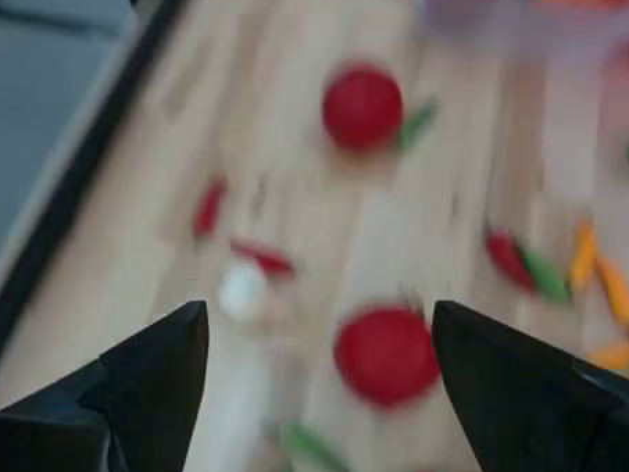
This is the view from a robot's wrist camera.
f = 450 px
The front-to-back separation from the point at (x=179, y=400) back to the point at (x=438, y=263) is 10.4 inches.
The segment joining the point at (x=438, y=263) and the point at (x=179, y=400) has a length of 11.4 inches.
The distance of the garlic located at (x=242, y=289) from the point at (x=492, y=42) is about 12.5 inches.
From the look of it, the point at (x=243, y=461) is 11.5 inches from the camera.
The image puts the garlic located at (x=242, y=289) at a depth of 13.2 inches.
